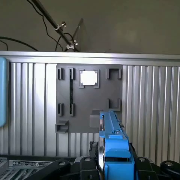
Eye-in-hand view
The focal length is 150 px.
Q1. how far away is the spot at [172, 92] from the camera in this shot
A1. The depth is 45.0 centimeters.

Q2. how far away is the spot at [23, 23] from the camera in this shot
A2. The camera is 136.5 centimeters from the spot at [23, 23].

Q3. For this photo, is the disk at [114, 146] or the grey holder plate at [88, 101] closer to the camera?
A3. The closer one is the disk.

Q4. The grey holder plate at [88, 101] is how far from the disk at [114, 146]?
A4. Straight line: 36.6 centimeters.

